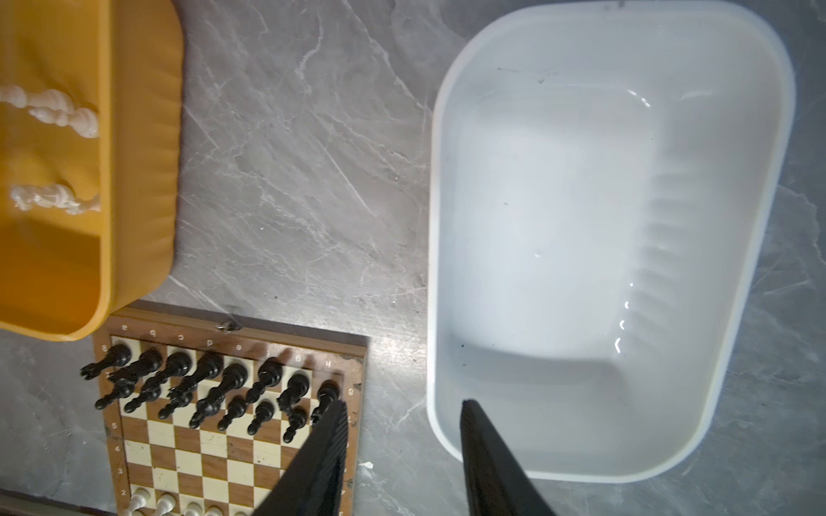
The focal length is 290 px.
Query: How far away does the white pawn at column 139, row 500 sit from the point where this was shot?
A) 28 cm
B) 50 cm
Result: A
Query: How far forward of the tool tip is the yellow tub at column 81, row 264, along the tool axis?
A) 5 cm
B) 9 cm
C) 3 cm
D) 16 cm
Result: D
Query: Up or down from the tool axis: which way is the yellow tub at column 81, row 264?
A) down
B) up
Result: A
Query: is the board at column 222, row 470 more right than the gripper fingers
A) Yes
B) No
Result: B
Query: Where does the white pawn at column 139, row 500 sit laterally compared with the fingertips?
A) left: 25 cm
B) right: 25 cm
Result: A
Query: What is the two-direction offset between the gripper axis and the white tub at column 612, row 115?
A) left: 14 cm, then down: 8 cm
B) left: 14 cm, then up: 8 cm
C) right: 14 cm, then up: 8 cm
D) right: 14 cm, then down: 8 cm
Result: C
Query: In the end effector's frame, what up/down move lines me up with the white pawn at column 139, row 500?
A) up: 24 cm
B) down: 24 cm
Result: B
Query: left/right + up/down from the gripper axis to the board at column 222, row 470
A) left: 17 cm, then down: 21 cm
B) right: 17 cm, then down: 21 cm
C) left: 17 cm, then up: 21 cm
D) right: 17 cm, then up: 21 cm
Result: A
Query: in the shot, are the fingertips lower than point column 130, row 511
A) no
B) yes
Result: A
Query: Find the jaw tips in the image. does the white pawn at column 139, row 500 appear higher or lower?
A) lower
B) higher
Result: A
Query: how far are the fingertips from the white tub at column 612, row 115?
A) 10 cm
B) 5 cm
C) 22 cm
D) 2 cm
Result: C
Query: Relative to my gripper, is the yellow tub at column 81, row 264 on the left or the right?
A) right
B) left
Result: B
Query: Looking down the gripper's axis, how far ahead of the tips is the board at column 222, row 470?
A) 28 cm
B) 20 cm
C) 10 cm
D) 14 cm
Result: C
